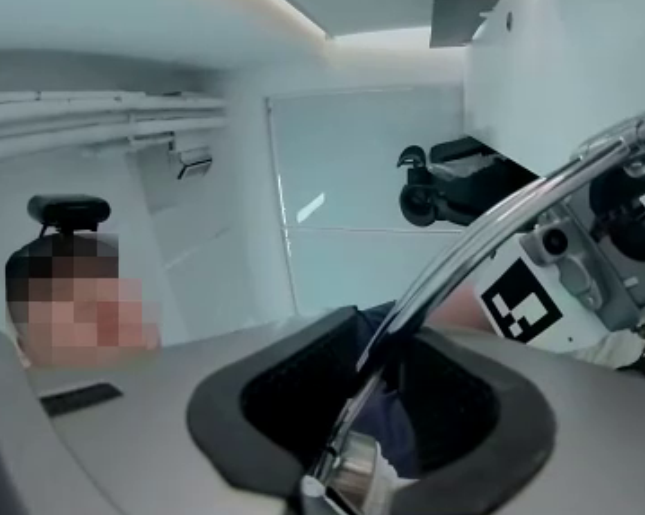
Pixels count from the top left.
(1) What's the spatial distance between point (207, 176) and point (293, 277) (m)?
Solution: 1.31 m
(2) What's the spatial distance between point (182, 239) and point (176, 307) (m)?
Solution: 0.70 m
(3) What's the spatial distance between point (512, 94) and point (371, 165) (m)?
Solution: 1.40 m
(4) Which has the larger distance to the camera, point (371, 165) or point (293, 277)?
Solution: point (293, 277)
